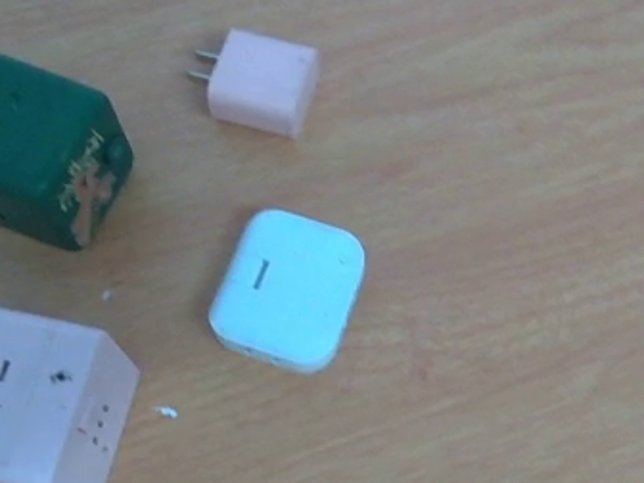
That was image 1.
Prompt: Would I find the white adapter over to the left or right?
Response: left

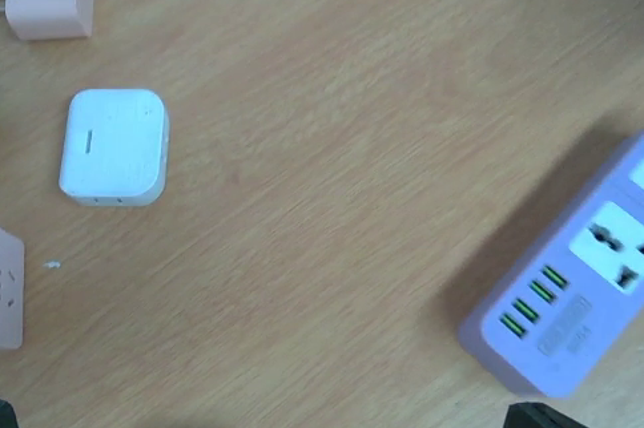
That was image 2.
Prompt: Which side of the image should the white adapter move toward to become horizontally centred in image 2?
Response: right

